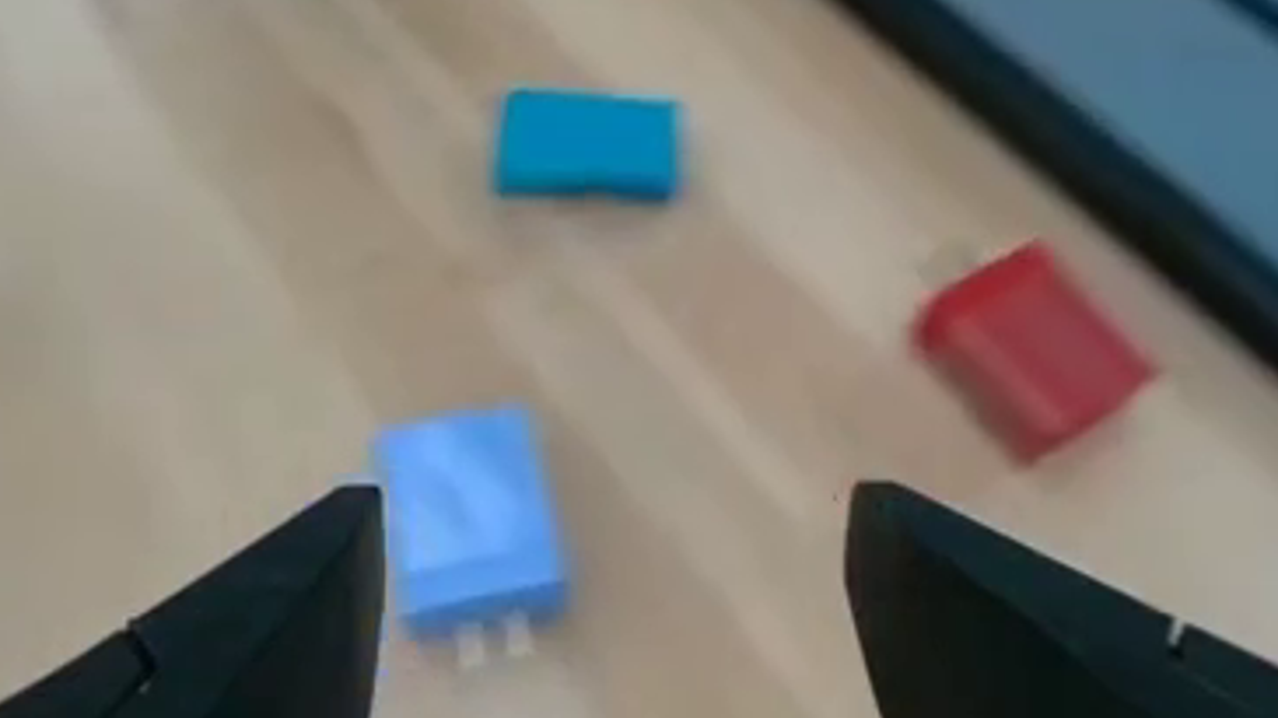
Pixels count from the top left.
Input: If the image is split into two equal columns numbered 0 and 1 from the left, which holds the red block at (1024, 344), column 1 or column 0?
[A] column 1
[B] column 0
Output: A
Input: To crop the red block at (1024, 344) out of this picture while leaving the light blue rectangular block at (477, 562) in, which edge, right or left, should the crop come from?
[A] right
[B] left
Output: A
